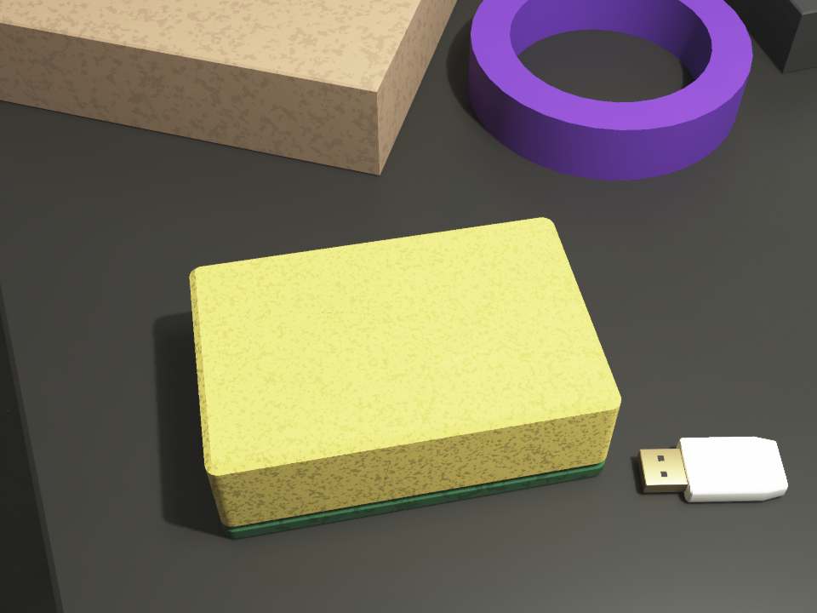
Is the gap between the camera and the sponge @ (397, 375) smaller than 0.4 meters? (yes/no)
Yes

Depth reading at the spot at (237, 379) (meters)? Just the number.
0.284

What's the range from the camera to the plug @ (715, 469) (meters)? Just the number.
0.300

Where along the depth axis is the spot at (56, 22), counting from the camera (meters)? Just the number.
0.381

need distance the spot at (294, 318) to the sponge @ (397, 375)
In meters, please. Just the number.
0.035

